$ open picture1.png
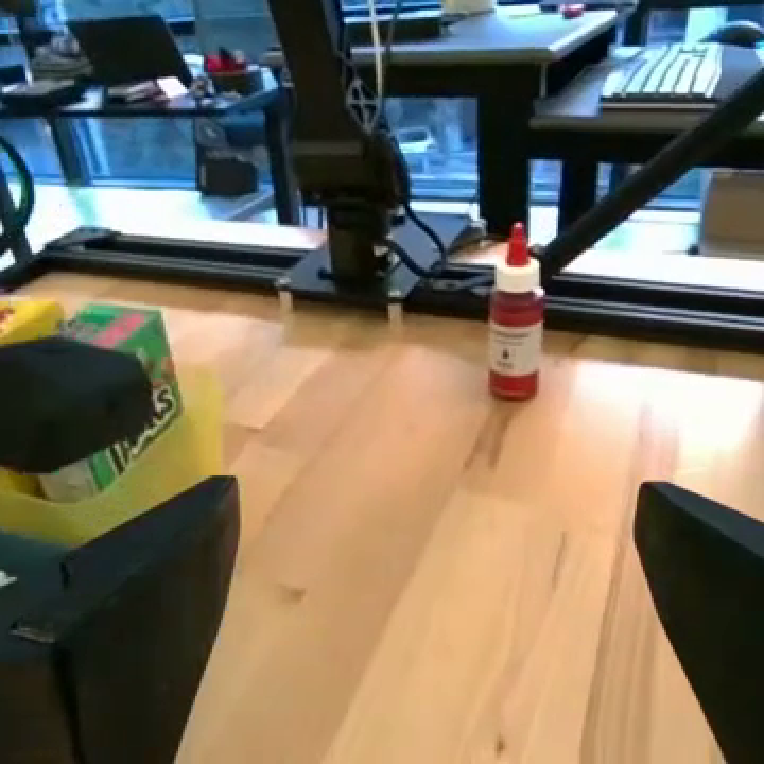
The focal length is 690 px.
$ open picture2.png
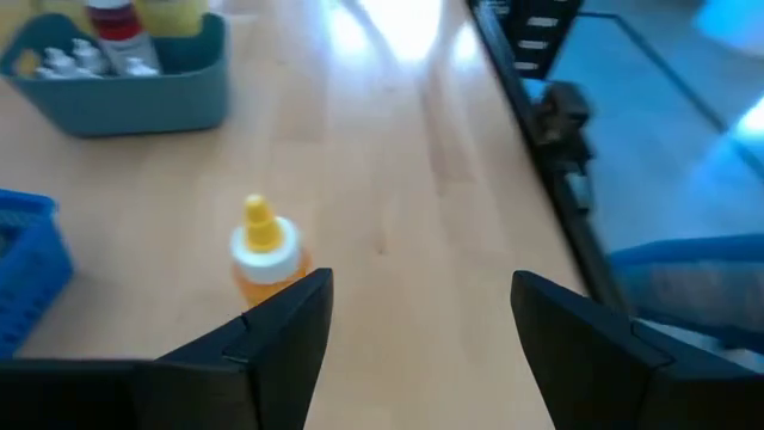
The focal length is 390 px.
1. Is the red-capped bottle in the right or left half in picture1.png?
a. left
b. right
b
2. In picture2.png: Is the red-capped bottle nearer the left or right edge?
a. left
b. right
a
